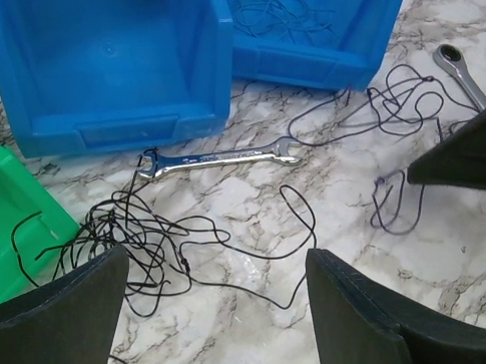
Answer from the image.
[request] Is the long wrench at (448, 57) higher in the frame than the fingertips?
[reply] Yes.
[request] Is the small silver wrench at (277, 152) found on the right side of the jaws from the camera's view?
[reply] Yes.
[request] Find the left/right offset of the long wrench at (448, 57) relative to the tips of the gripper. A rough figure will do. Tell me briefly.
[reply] Roughly 25 cm to the right.
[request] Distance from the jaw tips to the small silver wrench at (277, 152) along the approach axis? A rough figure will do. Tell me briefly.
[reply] Roughly 19 cm ahead of the tips.
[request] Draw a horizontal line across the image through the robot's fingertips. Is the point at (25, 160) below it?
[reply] No.
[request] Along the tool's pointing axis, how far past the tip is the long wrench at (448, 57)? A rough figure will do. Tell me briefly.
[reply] 35 cm.
